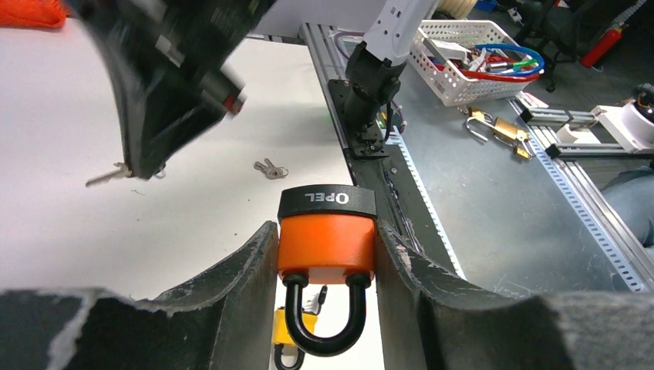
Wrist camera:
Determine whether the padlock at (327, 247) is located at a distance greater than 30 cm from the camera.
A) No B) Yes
A
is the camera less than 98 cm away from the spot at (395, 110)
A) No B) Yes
B
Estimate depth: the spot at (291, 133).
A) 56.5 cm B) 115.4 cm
A
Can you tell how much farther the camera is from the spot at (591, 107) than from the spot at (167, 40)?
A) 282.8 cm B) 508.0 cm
A
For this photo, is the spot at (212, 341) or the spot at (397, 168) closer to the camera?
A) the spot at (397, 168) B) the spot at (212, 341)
B
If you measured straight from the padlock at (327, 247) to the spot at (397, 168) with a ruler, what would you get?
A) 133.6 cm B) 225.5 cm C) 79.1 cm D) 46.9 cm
D
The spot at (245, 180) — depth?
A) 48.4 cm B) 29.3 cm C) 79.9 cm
A
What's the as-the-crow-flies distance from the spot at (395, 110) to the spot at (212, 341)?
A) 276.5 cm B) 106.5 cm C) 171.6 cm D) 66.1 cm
D
